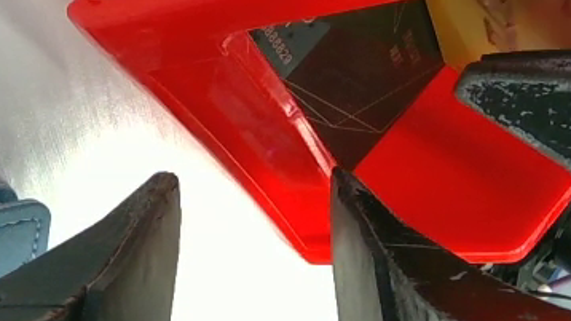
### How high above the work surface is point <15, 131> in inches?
about 0.0 inches

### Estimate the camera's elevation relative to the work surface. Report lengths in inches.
about 5.0 inches

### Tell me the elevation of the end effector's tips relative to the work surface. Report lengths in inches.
about 1.4 inches

